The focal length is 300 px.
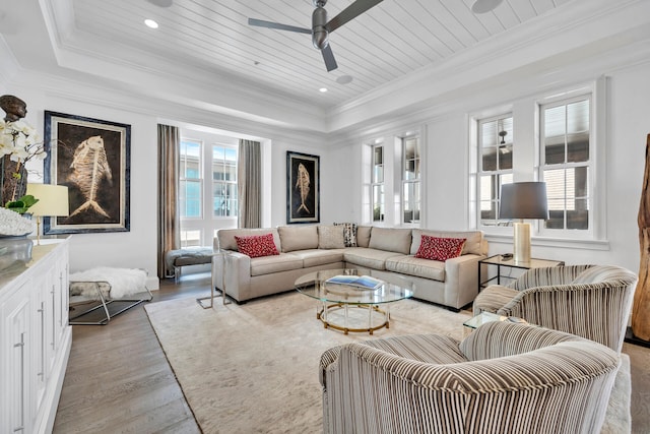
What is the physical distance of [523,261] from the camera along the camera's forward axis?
3195 mm

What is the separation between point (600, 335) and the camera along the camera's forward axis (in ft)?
5.77

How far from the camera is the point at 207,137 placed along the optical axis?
228 inches

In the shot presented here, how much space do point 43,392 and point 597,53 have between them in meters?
5.10

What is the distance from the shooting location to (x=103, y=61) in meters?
3.45

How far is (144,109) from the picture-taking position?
13.7 ft

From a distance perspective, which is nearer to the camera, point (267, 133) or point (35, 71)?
point (35, 71)

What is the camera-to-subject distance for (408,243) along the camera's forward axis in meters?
4.58

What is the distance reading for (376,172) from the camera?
234 inches

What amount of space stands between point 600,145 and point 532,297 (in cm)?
228

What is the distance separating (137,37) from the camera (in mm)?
3291

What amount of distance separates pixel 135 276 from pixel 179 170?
258cm

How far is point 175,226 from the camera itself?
5297 millimetres

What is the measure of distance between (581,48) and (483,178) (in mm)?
1771

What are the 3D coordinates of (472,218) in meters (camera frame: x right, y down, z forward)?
(2.13, 0.01, 4.30)

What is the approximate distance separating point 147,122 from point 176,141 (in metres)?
1.07

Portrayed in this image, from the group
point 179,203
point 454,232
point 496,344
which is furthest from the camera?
point 179,203

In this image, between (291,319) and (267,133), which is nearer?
(291,319)

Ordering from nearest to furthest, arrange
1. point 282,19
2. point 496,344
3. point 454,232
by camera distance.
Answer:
point 496,344 → point 282,19 → point 454,232

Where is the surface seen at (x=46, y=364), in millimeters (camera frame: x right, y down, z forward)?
(-1515, 800, 1624)

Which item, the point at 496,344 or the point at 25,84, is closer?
the point at 496,344

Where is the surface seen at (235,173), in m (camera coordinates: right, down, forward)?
(-1.86, -0.90, 6.19)

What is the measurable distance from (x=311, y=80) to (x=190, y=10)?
1914 mm
